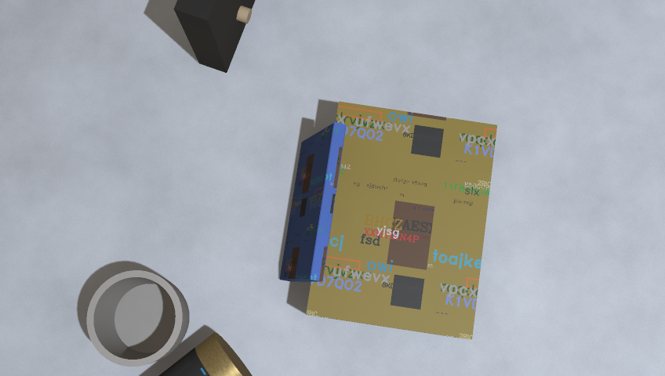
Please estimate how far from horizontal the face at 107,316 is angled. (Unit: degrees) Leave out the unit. 85
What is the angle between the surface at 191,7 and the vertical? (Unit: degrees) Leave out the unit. 90
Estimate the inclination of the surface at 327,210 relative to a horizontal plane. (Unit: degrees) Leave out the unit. 18
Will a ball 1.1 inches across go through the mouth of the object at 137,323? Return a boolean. true
